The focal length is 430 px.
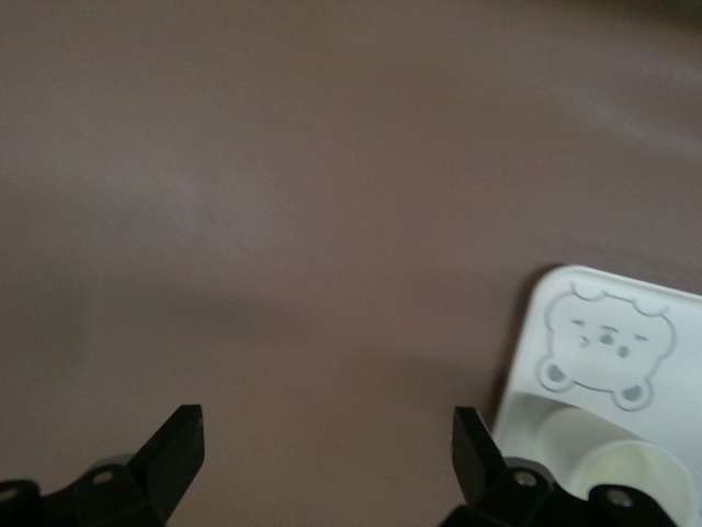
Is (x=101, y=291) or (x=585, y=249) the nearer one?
(x=585, y=249)

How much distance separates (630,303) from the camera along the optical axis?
33.9cm

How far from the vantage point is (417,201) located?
1.138 ft

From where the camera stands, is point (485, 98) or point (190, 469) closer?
point (190, 469)

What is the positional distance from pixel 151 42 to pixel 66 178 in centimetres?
13.7

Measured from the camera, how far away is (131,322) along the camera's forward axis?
0.365 meters

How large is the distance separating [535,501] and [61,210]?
0.411 m

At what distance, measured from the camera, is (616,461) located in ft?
0.883

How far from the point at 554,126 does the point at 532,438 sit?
25.4cm

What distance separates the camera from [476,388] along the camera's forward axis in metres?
0.351

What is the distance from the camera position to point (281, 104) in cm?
35.0

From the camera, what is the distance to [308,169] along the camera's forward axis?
0.351m

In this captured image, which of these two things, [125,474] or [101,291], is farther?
[101,291]

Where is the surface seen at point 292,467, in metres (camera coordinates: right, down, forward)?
(-0.053, 0.170, 0.362)

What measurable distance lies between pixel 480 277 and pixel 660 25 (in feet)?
0.788

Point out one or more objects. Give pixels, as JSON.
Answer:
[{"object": "tray", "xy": [687, 318]}]

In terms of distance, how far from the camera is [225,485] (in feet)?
1.200

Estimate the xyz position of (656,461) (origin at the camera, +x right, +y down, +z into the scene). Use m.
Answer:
(0.192, 0.123, 0.268)
